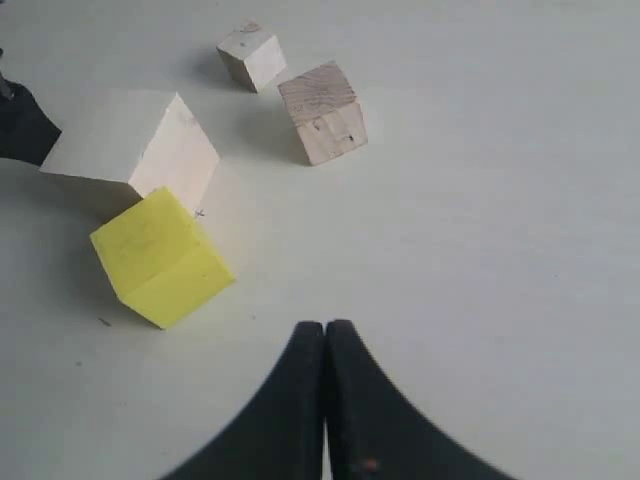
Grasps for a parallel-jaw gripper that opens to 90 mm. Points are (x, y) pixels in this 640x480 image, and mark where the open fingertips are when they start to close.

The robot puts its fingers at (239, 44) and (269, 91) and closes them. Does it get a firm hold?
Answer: Yes

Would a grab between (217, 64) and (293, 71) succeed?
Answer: Yes

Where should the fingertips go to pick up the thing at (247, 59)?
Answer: [[227, 89], [281, 40]]

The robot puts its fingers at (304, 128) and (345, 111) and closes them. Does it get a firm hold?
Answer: No

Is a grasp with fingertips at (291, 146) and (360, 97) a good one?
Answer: Yes

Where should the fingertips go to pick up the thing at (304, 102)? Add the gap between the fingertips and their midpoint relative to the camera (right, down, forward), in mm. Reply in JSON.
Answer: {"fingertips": [[283, 138], [365, 100]], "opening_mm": 71, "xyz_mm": [5, -80, 388]}

